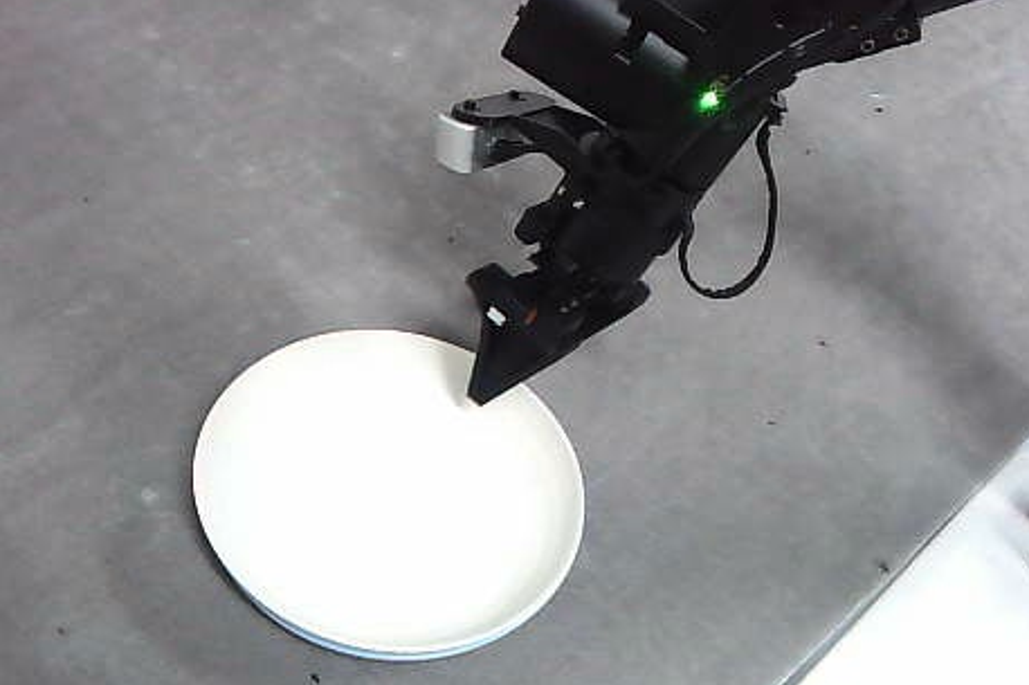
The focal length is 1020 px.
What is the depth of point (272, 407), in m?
0.557
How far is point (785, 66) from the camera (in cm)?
41.0
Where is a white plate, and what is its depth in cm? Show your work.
Position in the image: (401, 519)
Edge pixels: (194, 495), (583, 495)
Span in the image = 583 - 194 = 389 px
Actual span ≈ 20.5 cm
Distance from the camera = focal length · actual span / span in the image = 1020 · 20.5 / 389 = 53.8 cm
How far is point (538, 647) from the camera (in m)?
0.521
